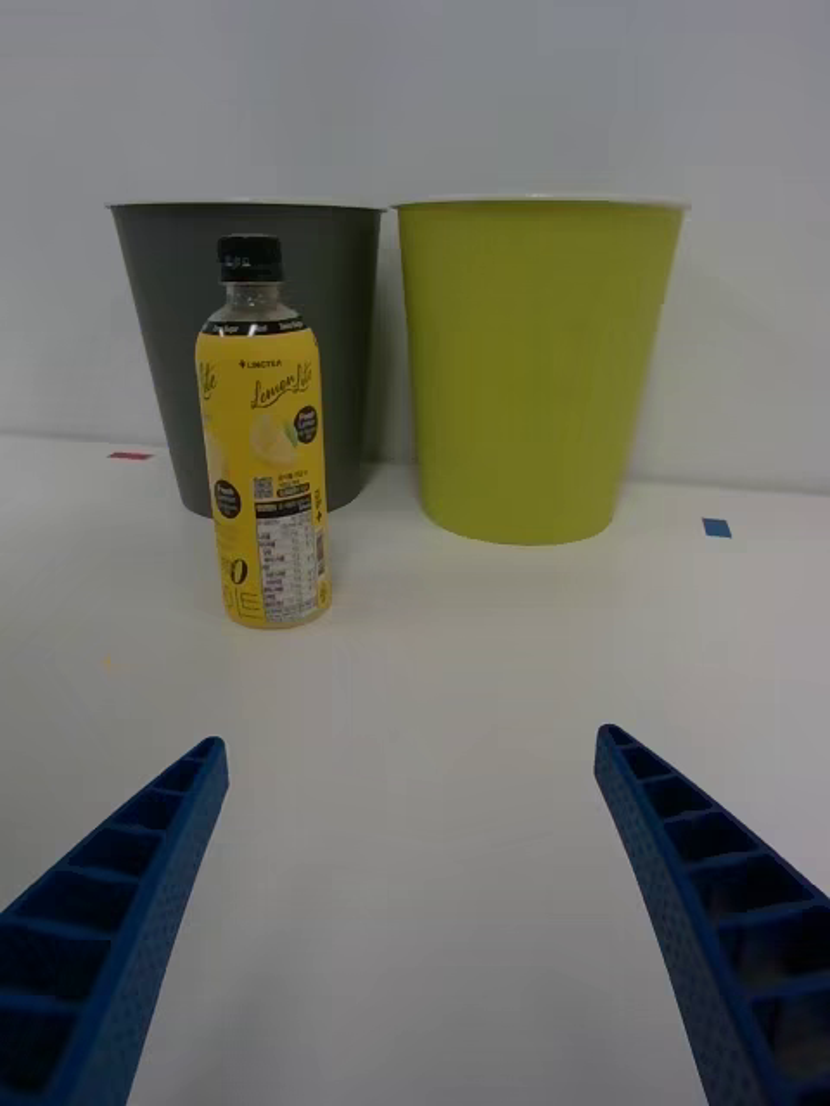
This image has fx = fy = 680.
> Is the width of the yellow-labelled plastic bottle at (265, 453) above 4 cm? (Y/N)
Y
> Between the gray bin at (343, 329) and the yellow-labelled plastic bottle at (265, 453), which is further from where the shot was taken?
the gray bin
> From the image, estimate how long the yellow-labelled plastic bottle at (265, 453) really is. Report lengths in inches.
~8.0 in
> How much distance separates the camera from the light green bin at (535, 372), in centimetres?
~44.1 cm
